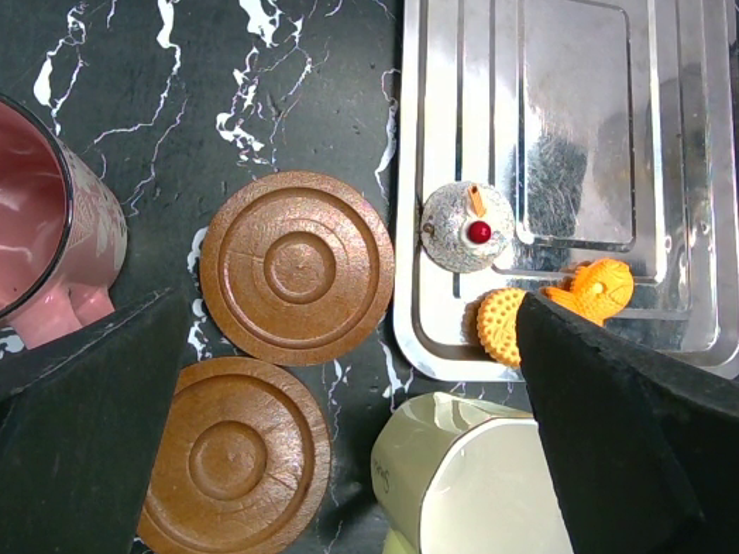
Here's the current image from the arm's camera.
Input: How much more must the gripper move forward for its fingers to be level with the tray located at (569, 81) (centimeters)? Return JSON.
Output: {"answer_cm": 24.1}
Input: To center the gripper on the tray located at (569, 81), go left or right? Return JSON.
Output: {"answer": "right"}
